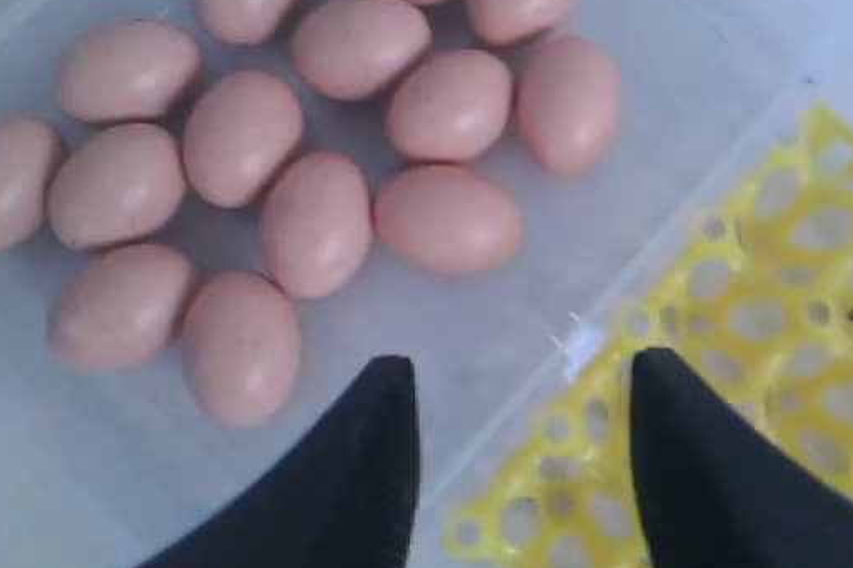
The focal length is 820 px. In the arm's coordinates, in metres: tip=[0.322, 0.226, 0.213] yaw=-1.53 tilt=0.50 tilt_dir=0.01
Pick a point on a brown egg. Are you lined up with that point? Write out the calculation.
Brown egg: at (242, 332)
Spot straight below the gripper: (495, 341)
Error right in the picture ≈ -0.094 m
Error up in the picture ≈ 0.004 m
Picture right, in the arm's axes = (cos(yaw), sin(yaw)) = (cos(-1.53), sin(-1.53)) = (0.041, -0.999)
Picture up, in the arm's axes = (-sin(yaw), cos(yaw)) = (0.999, 0.041)
Move = error right × picture right + error up × picture up = -0.094 × (0.041, -0.999) + 0.004 × (0.999, 0.041) = (0.000, 0.094) m
Goal = tip + move = (0.322, 0.226) + (0.000, 0.094) = (0.322, 0.320) m
Distance to move = √(0.000² + 0.094²) = 0.094 m
Lined up (within 0.02 m)? 0.094 ≥ 0.02, so no
